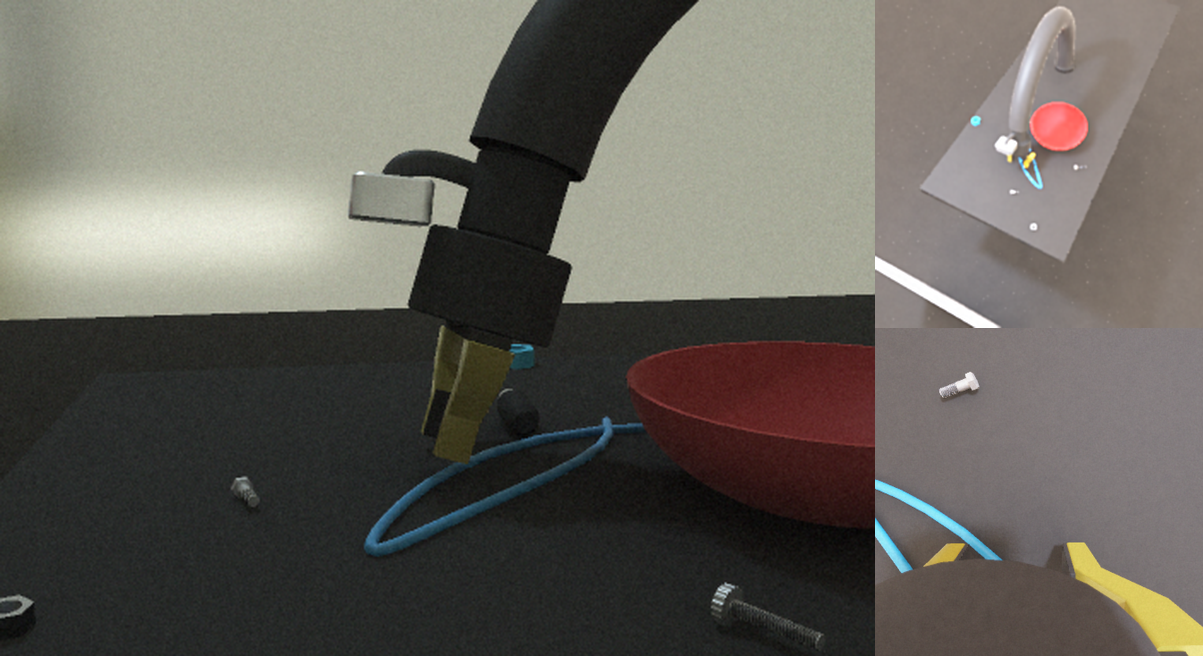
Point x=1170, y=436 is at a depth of 0.12 m.
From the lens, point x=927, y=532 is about 0.13 m away.
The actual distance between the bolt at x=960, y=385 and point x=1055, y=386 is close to 0.06 m.
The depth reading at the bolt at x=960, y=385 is 0.13 m.
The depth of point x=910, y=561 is 0.13 m.
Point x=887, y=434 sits 0.14 m from the camera.
